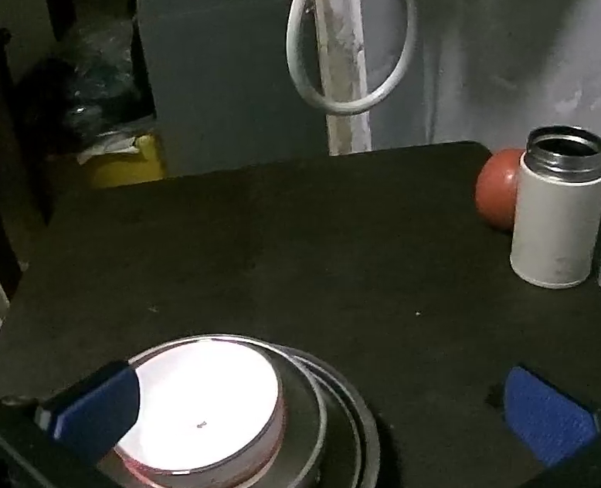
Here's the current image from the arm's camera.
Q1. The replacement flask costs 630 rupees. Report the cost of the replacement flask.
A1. 630 rupees

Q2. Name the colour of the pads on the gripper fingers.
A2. Blue

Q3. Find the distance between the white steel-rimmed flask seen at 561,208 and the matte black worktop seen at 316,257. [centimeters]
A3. 19.9

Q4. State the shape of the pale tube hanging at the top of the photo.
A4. It is curved into a rounded loop.

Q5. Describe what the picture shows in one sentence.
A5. A dark tabletop holds a white flask with a metal rim, a reddish rounded object behind it, and a bright white disc-topped item among round metal rims, with blue-padded gripper fingers at the lower edges.

